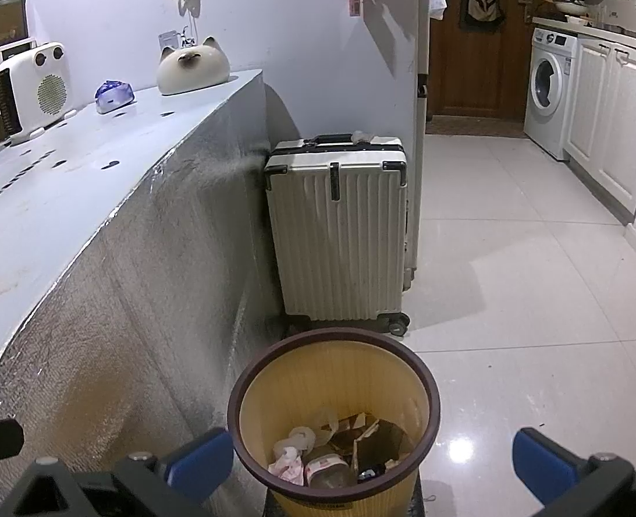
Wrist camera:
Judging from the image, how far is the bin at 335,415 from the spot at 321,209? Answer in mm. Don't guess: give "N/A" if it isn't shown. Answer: 561
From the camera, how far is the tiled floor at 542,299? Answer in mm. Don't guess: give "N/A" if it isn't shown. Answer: 1321
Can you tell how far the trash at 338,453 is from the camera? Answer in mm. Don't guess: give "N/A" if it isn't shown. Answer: 562
